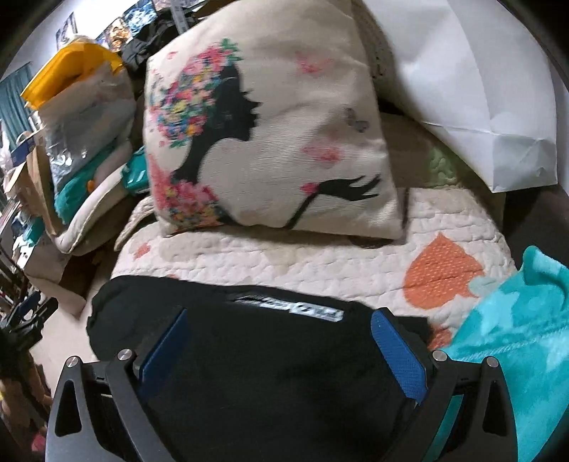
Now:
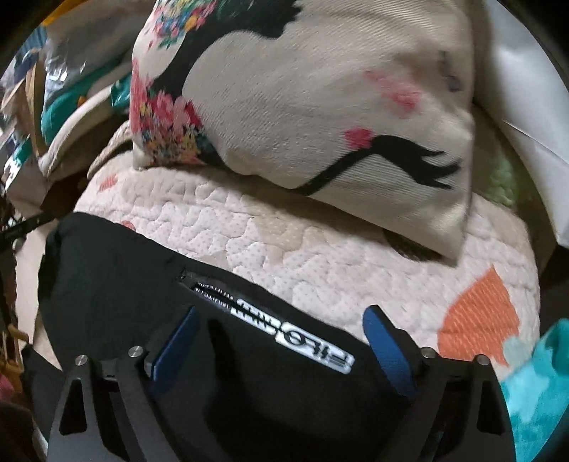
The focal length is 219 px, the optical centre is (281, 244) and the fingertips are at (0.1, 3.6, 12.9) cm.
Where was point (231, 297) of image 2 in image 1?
[259, 298]
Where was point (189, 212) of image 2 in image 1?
[220, 258]
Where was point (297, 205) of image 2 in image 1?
[288, 237]
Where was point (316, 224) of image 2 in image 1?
[303, 245]
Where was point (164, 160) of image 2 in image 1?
[189, 226]
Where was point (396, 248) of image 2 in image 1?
[358, 245]
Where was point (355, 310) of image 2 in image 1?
[339, 289]
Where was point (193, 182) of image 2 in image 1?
[216, 237]
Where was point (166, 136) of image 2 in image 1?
[191, 210]
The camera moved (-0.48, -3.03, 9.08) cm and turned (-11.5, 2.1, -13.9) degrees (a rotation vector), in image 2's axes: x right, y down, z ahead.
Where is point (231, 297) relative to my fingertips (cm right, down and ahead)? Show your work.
Match in image 1: (259, 298)
Lens distortion: small
Without the rotation = (259, 298) rotated by (11.5, -2.1, 13.9) degrees = (245, 246)
Disparity in y = 246 - 297 = -51 px
Pixels from centre = 246 - 244 = 2 px
Depth = (focal length * move down - pixels from centre * move ahead) / disparity = (219 * (-3.03) - 2 * 9.08) / (-51) = (-663.57 - 18.16) / (-51) = -681.73 / (-51) = 13.4 cm
Right of the camera: about -3.2 cm
Down from the camera: about 3.4 cm
Offset = (right, down, depth) - fingertips = (-3.2, 3.4, 13.4) - (0.1, 3.6, 12.9) = (-3.3, -0.2, 0.5) cm
Would closing now pinch that exact spot? maybe
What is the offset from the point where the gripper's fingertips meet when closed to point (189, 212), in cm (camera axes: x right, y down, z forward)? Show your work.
Match in image 1: (220, 258)
Lens distortion: too large to triangulate
Depth: about 18.7 cm
Right of the camera: about -8.4 cm
Down from the camera: about -3.0 cm
Offset = (right, down, depth) - fingertips = (-8.4, -3.0, 18.7) - (0.1, 3.6, 12.9) = (-8.5, -6.6, 5.8) cm
Would closing now pinch that exact spot? no
